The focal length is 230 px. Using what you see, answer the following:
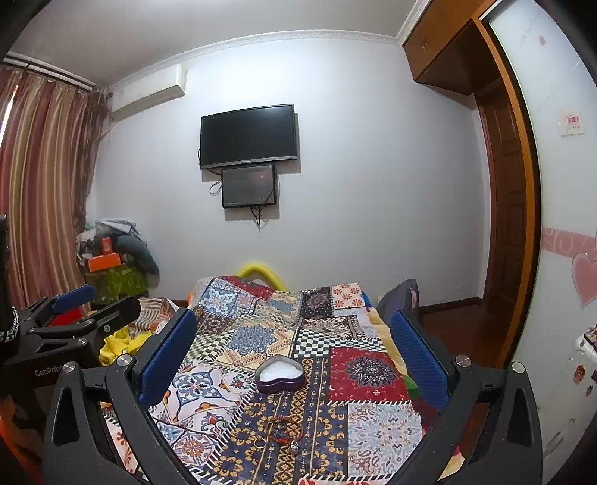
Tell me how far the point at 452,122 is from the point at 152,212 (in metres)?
2.76

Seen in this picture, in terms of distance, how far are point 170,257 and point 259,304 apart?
4.215 feet

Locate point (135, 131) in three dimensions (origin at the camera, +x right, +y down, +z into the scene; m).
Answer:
(-1.468, -1.091, 1.611)

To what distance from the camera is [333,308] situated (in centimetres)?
89.8

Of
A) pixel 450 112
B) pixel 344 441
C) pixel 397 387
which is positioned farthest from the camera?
pixel 450 112

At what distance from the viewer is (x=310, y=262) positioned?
1.71 m

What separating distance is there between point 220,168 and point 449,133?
1.96m

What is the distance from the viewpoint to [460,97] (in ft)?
4.54

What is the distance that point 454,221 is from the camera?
1594 millimetres

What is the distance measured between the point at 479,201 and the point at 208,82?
8.563ft

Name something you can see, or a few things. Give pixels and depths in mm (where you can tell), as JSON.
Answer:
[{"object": "purple heart-shaped tin", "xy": [280, 374], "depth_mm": 428}, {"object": "red bead bracelet", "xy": [286, 429]}, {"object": "patchwork bedspread", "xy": [369, 429], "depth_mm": 259}, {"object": "small ring", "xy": [260, 443]}]

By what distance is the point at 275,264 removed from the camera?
1731mm

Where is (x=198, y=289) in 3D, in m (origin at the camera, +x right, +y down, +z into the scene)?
(-0.402, 0.186, 0.938)

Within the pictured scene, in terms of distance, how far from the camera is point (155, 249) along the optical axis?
1.77 m

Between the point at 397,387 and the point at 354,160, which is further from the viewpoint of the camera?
the point at 354,160

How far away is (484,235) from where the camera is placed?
62.22 inches

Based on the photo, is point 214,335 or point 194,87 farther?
point 194,87

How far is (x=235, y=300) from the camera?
2.881ft
